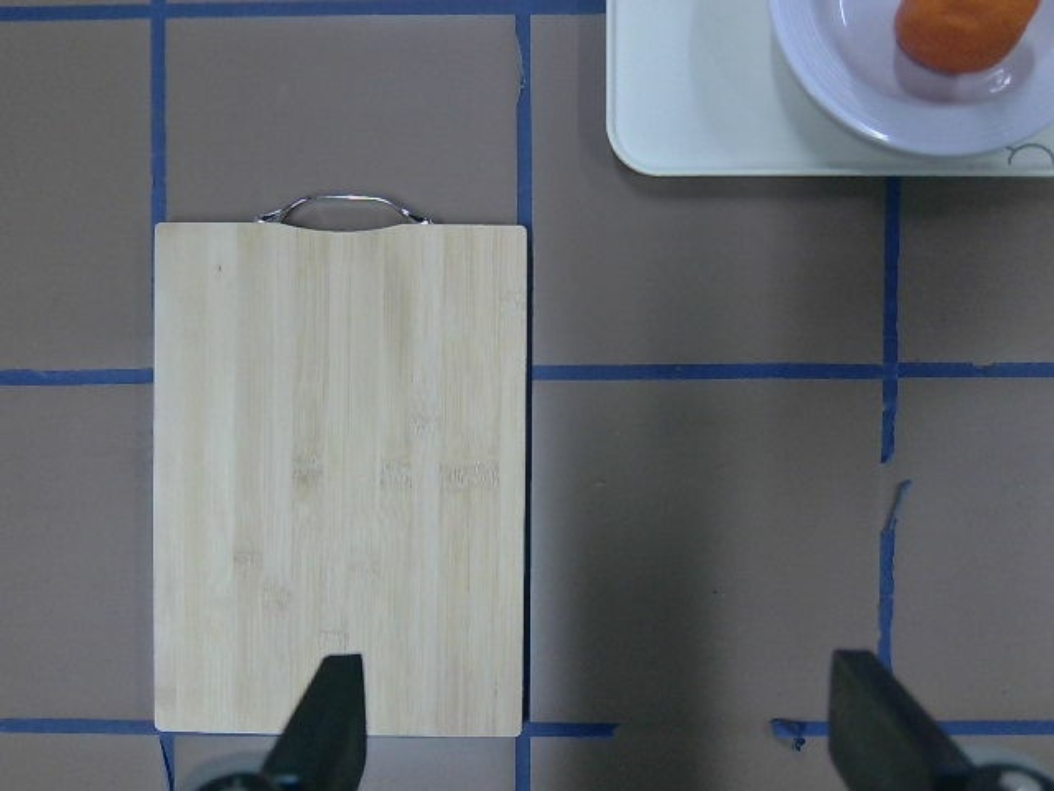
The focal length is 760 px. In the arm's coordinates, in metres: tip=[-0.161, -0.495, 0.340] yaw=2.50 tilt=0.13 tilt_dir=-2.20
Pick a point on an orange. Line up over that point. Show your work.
Orange: at (957, 37)
Spot straight below the gripper: (556, 495)
Offset right in the image ≈ 0.232 m
Offset up in the image ≈ 0.266 m
Image right, in the arm's axes = (cos(yaw), sin(yaw)) = (cos(2.50), sin(2.50)) = (-0.801, 0.598)
Image up, in the arm's axes = (-sin(yaw), cos(yaw)) = (-0.598, -0.801)
Move = offset right * image right + offset up * image up = 0.232 * (-0.801, 0.598) + 0.266 * (-0.598, -0.801) = (-0.345, -0.074) m
New position = tip + move = (-0.161, -0.495) + (-0.345, -0.074) = (-0.506, -0.569) m
Length of the move = sqrt((-0.345)^2 + (-0.074)^2) = 0.353 m
Lined up to begin with (within 0.02 m)? 0.353 >= 0.02, so no
